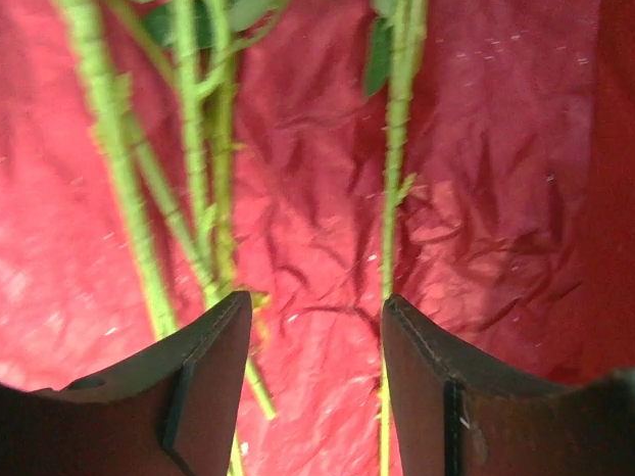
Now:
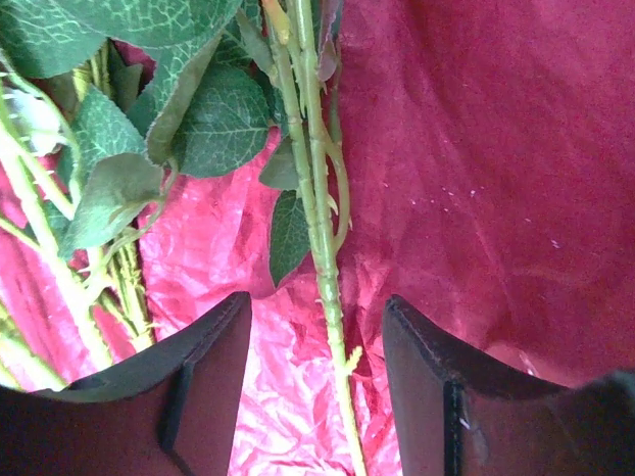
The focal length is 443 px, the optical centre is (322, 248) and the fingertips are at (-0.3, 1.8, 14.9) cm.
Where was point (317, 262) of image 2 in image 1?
[393, 88]
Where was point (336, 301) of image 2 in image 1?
[402, 127]
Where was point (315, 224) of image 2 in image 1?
[401, 49]
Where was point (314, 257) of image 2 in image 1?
[391, 84]
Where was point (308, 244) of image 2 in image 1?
[389, 71]
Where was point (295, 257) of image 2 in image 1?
[372, 84]
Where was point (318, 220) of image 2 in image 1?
[404, 45]
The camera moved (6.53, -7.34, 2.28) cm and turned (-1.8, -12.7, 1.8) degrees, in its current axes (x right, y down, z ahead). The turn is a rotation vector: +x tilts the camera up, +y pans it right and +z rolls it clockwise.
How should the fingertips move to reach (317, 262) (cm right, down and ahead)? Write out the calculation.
Match in image 1: (393, 88)
Lens distortion: small
With the camera's turn undone = (393, 88) rotated by (1.8, 12.7, -1.8) degrees = (495, 57)
Shift in y = 57 - 262 = -205 px
Pixels from centre = 57 - 248 = -191 px
Depth = (focal length · move down - pixels from centre · move ahead) / shift = (443 · (-7.34) - (-191) · 2.28) / (-205) = (-3251.62 - (-435.48)) / (-205) = -2816.14 / (-205) = 13.7 cm
Right of the camera = (x - centre x) · depth / focal length = (317 - 322) · 13.7 / 443 = -0.2 cm
Down from the camera = (y - centre y) · depth / focal length = (262 - 248) · 13.7 / 443 = 0.4 cm
Offset = (right, down, depth) - fingertips = (-0.2, 0.4, 13.7) - (-0.3, 1.8, 14.9) = (0.1, -1.4, -1.2) cm
Between the fingers? maybe
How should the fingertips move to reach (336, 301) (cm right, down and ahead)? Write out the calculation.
Match in image 1: (402, 127)
Lens distortion: small
With the camera's turn undone = (402, 127) rotated by (1.8, 12.7, -1.8) degrees = (506, 99)
Shift in y = 99 - 301 = -202 px
Pixels from centre = 99 - 248 = -149 px
Depth = (focal length · move down - pixels from centre · move ahead) / shift = (443 · (-7.34) - (-149) · 2.28) / (-202) = (-3251.62 - (-339.72)) / (-202) = -2911.9 / (-202) = 14.4 cm
Right of the camera = (x - centre x) · depth / focal length = (336 - 322) · 14.4 / 443 = 0.5 cm
Down from the camera = (y - centre y) · depth / focal length = (301 - 248) · 14.4 / 443 = 1.7 cm
Offset = (right, down, depth) - fingertips = (0.5, 1.7, 14.4) - (-0.3, 1.8, 14.9) = (0.8, -0.1, -0.5) cm
Between the fingers? yes
